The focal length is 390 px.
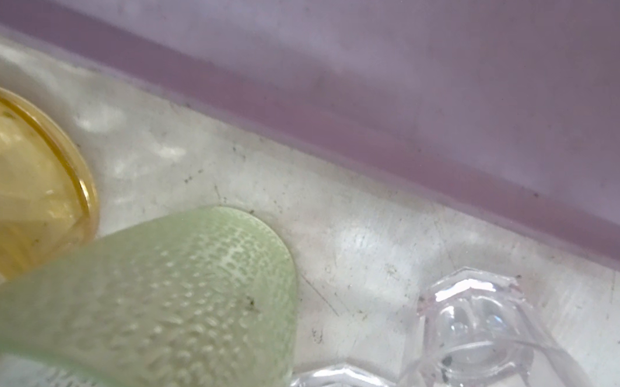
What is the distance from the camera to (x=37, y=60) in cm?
13.9

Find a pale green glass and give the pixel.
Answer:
(118,355)

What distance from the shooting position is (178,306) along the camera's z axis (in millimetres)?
85

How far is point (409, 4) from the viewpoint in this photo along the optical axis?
0.339 ft

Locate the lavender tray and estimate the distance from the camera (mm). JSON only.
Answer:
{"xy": [573, 52], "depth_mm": 96}

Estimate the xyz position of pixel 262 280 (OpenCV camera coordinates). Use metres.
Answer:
(-0.012, 0.022, 0.109)

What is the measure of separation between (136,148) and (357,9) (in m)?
0.083

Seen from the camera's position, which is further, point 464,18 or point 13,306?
point 464,18

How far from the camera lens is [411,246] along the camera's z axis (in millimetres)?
131

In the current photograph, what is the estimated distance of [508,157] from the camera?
10.9cm

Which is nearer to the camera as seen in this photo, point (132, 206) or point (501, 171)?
point (501, 171)

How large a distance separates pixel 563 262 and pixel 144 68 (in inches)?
5.36

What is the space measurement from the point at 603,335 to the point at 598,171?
6.3cm

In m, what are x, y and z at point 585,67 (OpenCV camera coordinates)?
(0.072, -0.031, 0.096)

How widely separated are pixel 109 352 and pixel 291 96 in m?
0.076

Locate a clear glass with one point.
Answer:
(543, 385)

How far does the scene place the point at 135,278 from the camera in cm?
9.0

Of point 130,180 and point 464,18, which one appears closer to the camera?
point 464,18

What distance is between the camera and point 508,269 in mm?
124

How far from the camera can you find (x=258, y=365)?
0.290 ft
